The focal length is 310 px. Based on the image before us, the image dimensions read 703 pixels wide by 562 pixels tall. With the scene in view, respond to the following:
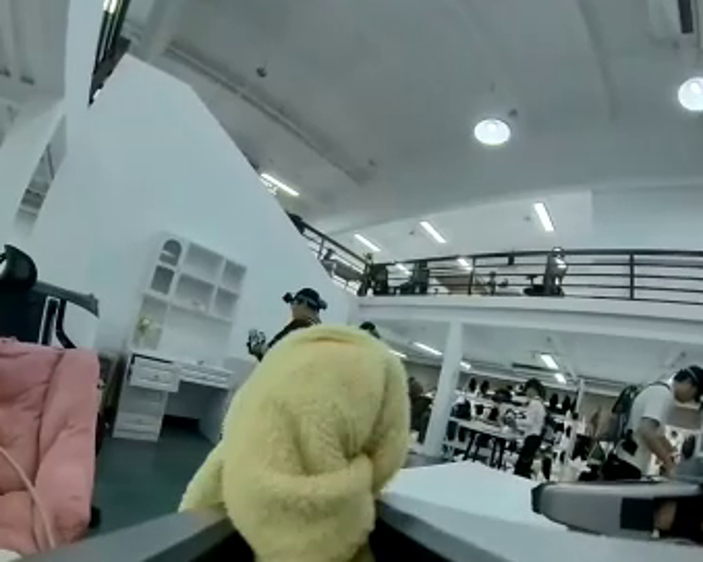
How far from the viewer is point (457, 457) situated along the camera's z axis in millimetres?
4867

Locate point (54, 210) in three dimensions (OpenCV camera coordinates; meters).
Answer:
(-2.475, -0.732, 2.027)

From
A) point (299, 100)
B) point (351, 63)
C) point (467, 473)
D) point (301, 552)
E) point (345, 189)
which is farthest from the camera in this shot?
point (345, 189)

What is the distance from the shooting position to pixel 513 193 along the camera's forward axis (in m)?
5.96

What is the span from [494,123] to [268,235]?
3.73m

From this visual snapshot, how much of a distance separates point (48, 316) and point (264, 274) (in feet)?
8.20

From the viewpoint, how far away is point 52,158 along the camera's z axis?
221.6 cm

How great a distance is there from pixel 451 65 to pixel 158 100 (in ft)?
14.50

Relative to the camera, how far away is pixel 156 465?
1.76 metres

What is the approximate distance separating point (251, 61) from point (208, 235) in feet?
13.91

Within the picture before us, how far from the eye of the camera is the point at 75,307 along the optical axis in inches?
53.96

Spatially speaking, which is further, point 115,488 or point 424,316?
point 424,316

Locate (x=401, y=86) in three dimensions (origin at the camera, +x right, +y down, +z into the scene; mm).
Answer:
(935, -3534, 5419)

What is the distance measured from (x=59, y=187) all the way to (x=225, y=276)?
1803 millimetres

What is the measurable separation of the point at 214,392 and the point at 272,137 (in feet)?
20.66

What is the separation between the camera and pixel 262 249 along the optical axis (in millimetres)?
3650

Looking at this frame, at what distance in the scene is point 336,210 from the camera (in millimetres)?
8977

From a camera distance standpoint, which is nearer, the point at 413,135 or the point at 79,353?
the point at 79,353

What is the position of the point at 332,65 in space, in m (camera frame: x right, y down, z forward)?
(-0.252, -3.886, 5.255)

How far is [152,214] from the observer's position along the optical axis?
266.5 centimetres

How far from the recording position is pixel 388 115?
20.060ft

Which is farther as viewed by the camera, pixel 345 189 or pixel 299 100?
pixel 345 189

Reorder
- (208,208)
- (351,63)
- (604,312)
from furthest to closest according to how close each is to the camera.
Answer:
(351,63) → (604,312) → (208,208)
